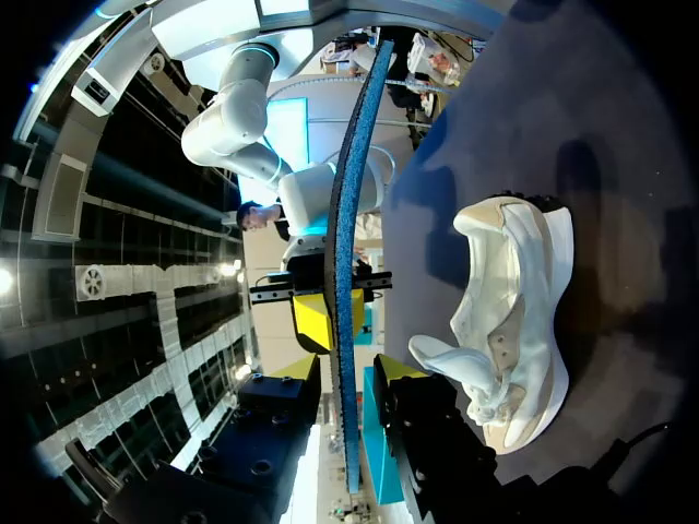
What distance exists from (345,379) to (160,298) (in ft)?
17.370

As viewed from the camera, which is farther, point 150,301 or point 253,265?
point 150,301

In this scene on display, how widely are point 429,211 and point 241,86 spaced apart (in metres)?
0.496

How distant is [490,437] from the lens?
6.53 inches

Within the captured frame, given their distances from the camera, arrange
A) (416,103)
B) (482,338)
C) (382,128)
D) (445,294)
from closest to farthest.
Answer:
1. (482,338)
2. (445,294)
3. (416,103)
4. (382,128)

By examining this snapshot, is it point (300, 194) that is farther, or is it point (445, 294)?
point (445, 294)

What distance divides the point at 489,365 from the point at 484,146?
1.012ft

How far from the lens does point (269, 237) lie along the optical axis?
2172 mm

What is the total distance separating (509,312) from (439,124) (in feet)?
1.423

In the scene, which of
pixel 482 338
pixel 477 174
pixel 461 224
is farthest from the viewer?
pixel 477 174

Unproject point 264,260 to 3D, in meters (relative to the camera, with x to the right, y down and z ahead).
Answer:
(-0.827, -0.071, 2.207)

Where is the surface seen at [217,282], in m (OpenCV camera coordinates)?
(-3.712, 0.422, 5.868)

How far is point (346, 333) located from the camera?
0.078 metres

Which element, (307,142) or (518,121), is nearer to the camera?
(518,121)

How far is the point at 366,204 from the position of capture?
37.7cm

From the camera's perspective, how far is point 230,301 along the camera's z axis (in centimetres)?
638.2

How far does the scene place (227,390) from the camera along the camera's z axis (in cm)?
563.4

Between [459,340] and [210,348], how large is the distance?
21.488 ft

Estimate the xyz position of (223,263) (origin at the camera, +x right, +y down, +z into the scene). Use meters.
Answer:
(-3.671, -0.113, 6.133)

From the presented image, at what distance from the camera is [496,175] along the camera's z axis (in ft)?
0.854

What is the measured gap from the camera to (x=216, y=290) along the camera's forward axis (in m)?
5.802

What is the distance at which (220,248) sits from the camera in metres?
6.002

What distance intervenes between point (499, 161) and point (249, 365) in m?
7.937
